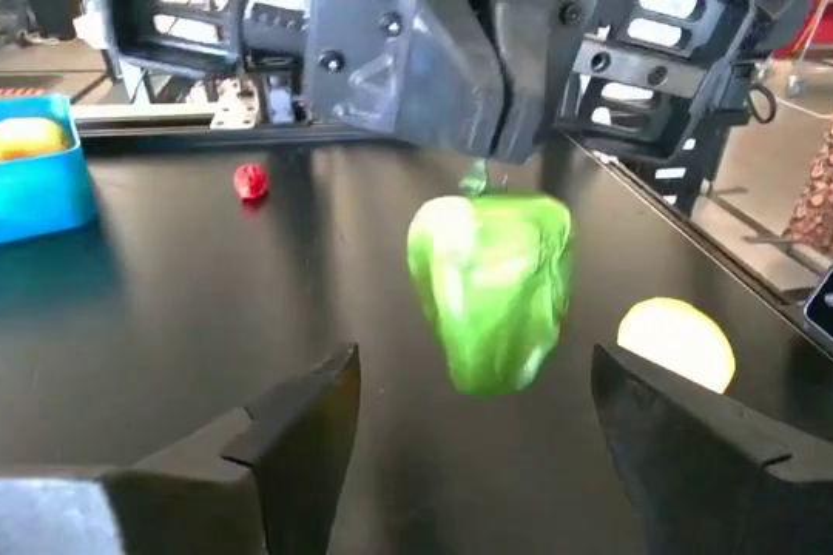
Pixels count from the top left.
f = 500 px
The distance separating the blue bin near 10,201 from the fingertips is 42.9 centimeters.
The straight-line distance between the gripper tips and the green pepper near 489,255 is 3.0 centimeters.
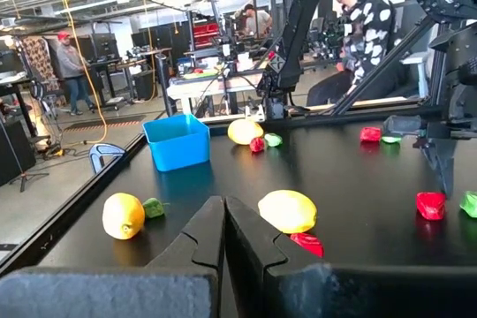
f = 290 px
The distance separating the yellow lemon near 124,212 from the fingertips is 27.9 centimeters.
The straight-line distance between the gripper tips and the red pepper near 313,243 is 21.8 centimeters.
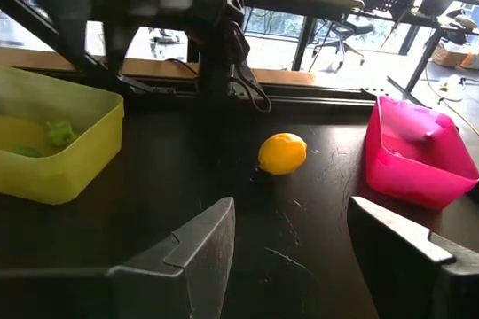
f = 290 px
The distance separating the yellow lemon from the fingertips is 24.1 centimeters.
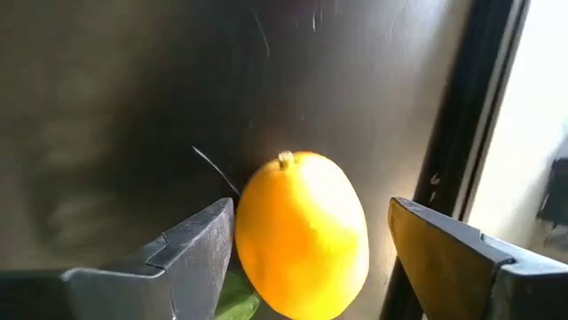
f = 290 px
The distance separating the yellow lemon from the fingertips is 1.0 centimeters.
